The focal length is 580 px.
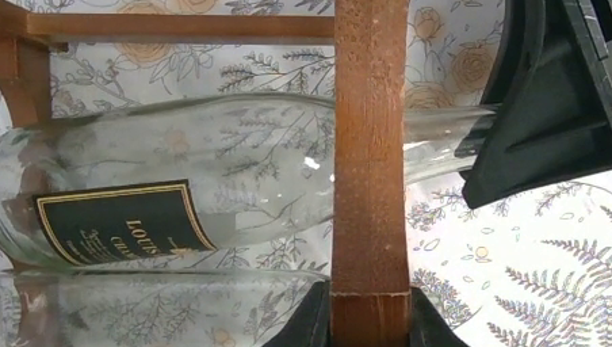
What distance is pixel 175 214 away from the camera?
0.904 ft

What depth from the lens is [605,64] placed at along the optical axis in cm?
24.5

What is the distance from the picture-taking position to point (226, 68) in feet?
1.23

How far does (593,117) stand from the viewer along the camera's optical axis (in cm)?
25.1

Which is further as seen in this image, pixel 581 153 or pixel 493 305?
pixel 493 305

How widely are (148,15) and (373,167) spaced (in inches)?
10.93

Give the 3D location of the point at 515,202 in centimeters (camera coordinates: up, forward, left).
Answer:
(-1.8, 35.5, -13.2)

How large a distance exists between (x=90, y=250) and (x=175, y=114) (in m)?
0.08

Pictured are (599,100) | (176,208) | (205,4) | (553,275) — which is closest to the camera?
(599,100)

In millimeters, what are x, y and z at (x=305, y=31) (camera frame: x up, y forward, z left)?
(81, 348, -1)

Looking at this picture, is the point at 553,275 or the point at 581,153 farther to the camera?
the point at 553,275

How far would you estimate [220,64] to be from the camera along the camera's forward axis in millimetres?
376

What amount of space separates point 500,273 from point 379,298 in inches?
10.67

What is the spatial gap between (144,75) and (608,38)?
0.878 ft

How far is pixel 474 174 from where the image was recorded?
281mm

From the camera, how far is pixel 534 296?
354 mm

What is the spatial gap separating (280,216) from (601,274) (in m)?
0.22

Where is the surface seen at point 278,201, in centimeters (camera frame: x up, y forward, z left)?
(-1.4, 27.9, 1.2)

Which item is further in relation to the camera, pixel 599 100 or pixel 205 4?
pixel 205 4

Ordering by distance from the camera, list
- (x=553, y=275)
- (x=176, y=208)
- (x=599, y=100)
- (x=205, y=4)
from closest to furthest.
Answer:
1. (x=599, y=100)
2. (x=176, y=208)
3. (x=553, y=275)
4. (x=205, y=4)

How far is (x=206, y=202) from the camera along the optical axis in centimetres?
27.6

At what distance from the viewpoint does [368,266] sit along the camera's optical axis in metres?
0.12

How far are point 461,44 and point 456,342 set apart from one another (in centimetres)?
29.2
